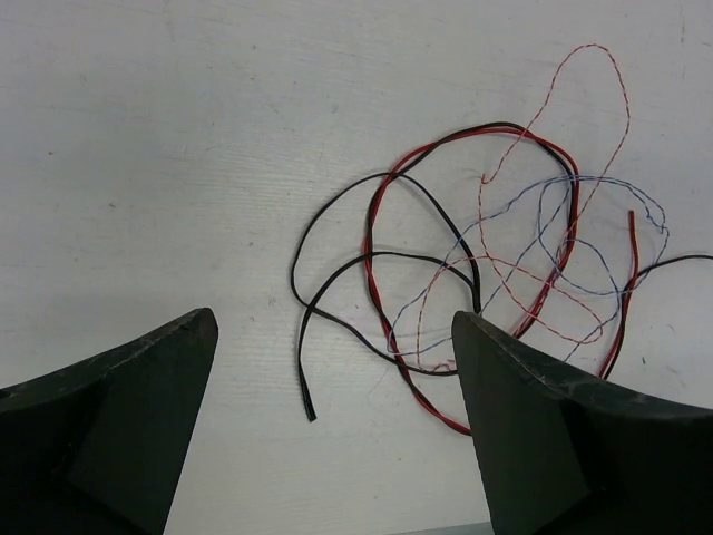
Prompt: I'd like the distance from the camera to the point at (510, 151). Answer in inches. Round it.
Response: approximately 15 in

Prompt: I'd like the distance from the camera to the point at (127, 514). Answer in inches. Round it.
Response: approximately 4 in

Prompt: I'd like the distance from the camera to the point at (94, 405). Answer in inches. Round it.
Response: approximately 3 in

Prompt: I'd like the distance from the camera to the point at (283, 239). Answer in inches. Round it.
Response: approximately 13 in

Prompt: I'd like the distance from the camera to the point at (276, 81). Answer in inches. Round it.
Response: approximately 12 in

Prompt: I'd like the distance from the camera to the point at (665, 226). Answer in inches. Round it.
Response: approximately 17 in

